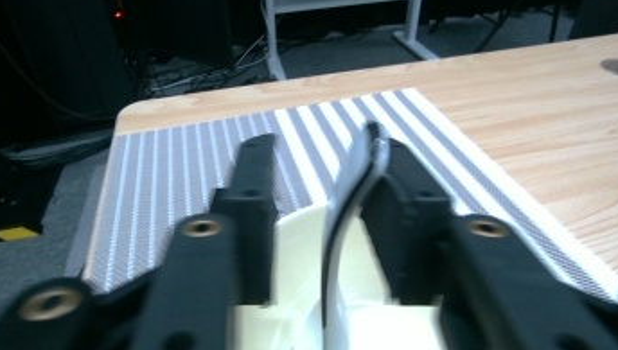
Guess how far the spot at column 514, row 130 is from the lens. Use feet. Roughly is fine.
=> It's roughly 1 ft from the lens.
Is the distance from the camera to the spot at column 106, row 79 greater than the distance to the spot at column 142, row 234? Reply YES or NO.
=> YES.
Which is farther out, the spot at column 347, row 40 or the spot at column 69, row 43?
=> The farther one is the spot at column 347, row 40.
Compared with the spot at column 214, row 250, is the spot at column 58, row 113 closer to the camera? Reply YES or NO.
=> NO.
